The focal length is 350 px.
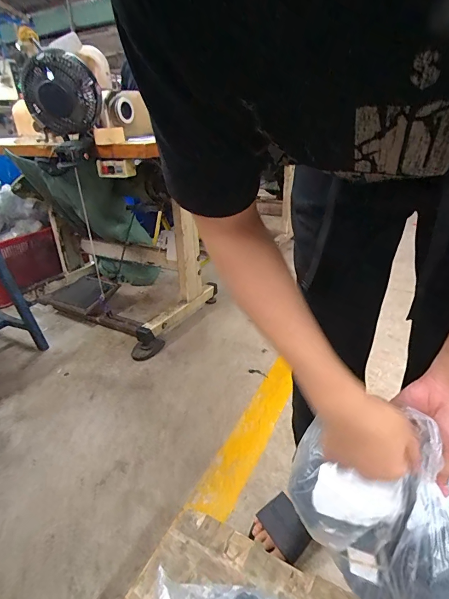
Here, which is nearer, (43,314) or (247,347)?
(247,347)

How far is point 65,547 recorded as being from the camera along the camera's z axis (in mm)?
748

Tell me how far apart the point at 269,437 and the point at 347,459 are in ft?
2.18

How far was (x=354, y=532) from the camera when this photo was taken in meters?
0.42

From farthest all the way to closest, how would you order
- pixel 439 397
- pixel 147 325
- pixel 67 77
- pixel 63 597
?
pixel 147 325 → pixel 67 77 → pixel 63 597 → pixel 439 397

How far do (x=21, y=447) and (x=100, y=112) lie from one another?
3.213 feet

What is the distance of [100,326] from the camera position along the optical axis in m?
1.56

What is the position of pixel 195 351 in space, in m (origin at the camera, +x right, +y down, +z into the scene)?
(-0.111, 0.196, 1.339)

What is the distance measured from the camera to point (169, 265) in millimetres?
1695

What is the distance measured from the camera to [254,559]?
1.998 ft

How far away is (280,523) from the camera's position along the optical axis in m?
0.71

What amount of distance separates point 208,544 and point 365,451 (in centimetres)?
43.0

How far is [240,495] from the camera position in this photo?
0.83 metres

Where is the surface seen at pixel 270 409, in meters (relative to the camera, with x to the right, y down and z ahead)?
(0.138, 0.328, 1.058)

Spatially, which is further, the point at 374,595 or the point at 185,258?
the point at 185,258

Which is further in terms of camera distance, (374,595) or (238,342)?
(238,342)

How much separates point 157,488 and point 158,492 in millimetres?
10

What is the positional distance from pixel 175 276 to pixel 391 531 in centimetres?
169.9

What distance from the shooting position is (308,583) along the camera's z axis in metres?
0.58

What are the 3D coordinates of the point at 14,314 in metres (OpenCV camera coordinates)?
(-1.039, 0.074, 1.754)

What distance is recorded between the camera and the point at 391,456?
0.35m

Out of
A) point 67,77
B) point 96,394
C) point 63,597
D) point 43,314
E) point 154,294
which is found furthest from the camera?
point 154,294

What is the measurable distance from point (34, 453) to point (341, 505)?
86.0cm
